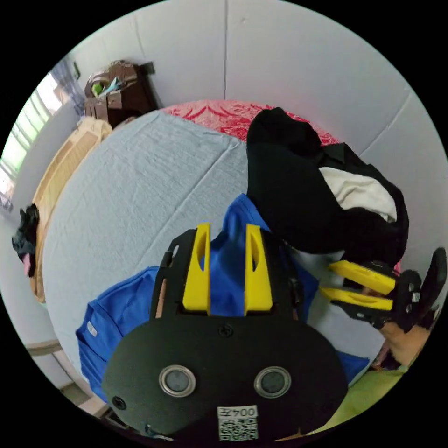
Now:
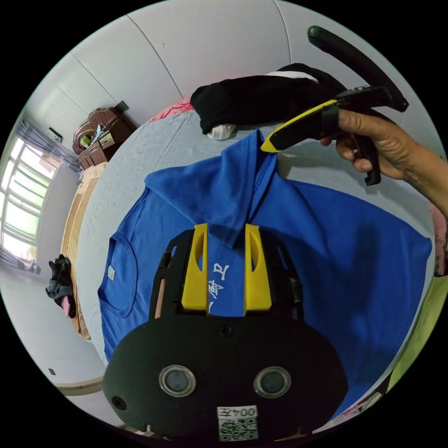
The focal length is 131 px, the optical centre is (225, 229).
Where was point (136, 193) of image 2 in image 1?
[122, 260]
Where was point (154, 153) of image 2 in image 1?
[159, 196]
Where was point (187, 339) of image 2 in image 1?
on the gripper
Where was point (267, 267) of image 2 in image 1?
on the gripper
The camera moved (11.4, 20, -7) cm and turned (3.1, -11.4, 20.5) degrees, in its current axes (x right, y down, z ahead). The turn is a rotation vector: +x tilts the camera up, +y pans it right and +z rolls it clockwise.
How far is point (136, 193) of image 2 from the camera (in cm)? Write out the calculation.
In image 1: (122, 260)
Lens distortion: too large to triangulate
Estimated depth ≈ 27.2 cm
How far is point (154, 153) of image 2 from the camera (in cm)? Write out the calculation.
In image 1: (159, 196)
Lens distortion: too large to triangulate
Estimated depth ≈ 29.6 cm
